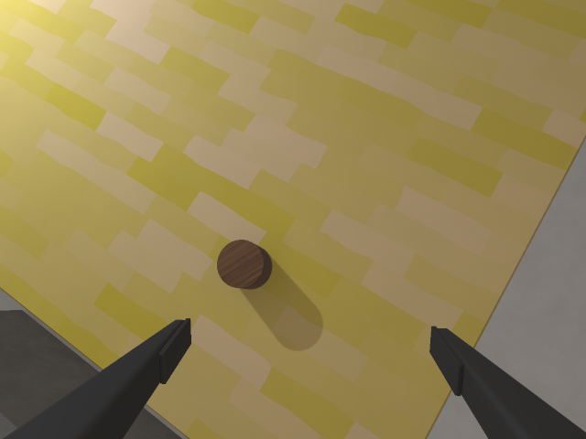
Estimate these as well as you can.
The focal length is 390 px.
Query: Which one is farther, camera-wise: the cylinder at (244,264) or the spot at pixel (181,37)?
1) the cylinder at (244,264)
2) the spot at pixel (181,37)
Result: 2)
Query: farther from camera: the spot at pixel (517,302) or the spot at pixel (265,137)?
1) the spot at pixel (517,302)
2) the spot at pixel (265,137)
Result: 1)
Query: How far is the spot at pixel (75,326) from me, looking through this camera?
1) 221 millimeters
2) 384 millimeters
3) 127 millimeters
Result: 2)
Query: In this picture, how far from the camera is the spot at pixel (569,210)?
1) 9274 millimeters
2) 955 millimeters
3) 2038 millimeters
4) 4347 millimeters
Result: 2)
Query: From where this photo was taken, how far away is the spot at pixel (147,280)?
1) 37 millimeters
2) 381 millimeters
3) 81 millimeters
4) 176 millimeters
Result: 2)
